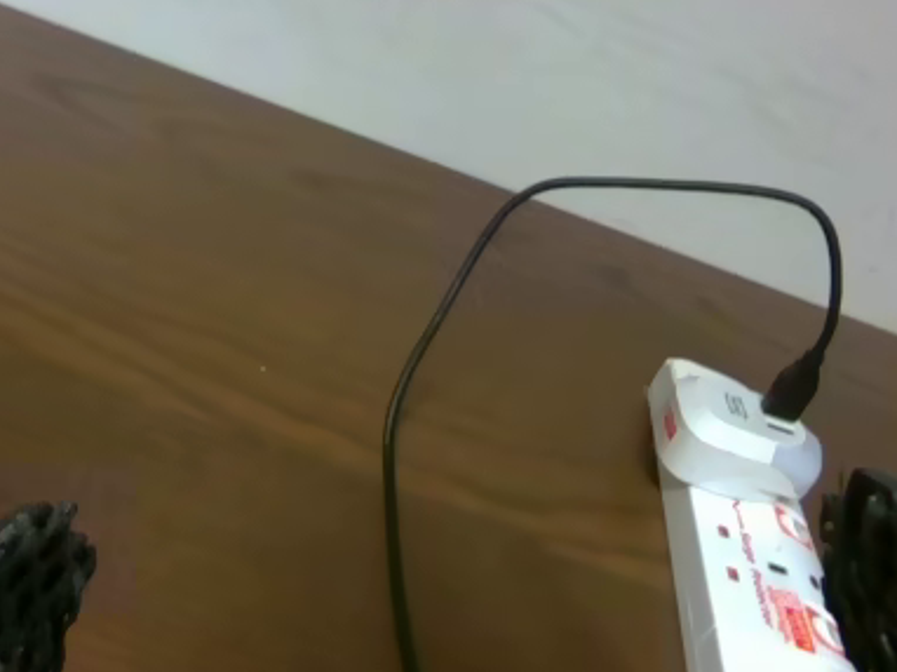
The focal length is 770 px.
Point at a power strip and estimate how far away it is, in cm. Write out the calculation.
Location: (743, 459)
Edge pixels: (670, 549), (807, 526)
Size in the image = √((807 - 670)² + (549 - 526)²) = 139 px
Real size ≈ 6.1 cm
Depth = focal length × real size / size in the image = 770 × 6.1 / 139 = 33.8 cm
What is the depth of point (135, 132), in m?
0.501
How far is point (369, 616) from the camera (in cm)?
26.3
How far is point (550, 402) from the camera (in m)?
0.393
